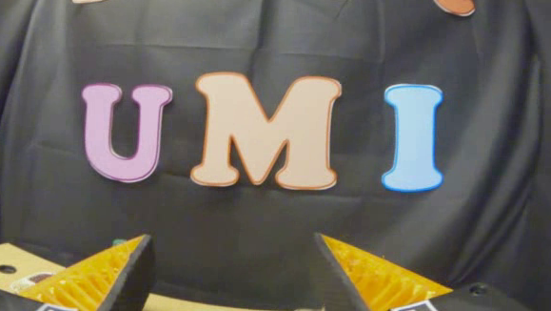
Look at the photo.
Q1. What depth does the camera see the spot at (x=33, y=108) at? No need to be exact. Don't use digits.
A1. seventy-one centimetres

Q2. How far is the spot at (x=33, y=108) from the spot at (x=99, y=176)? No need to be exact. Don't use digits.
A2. thirty-four centimetres

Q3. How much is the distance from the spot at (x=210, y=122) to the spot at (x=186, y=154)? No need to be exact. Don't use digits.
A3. ten centimetres

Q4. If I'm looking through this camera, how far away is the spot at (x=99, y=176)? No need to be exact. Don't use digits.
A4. seventy-one centimetres

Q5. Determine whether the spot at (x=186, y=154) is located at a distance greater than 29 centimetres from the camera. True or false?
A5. true

